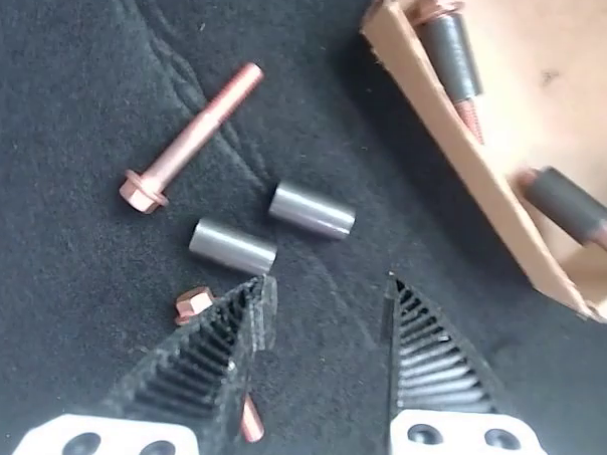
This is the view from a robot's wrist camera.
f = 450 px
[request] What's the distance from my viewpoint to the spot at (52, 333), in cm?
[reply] about 19.1 cm
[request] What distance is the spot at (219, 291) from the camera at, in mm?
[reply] about 194 mm
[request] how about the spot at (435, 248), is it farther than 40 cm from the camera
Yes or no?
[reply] no
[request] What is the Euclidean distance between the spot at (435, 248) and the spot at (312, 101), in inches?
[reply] about 3.3 in
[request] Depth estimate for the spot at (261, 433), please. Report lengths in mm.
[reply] about 202 mm
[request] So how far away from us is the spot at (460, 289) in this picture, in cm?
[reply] about 20.3 cm
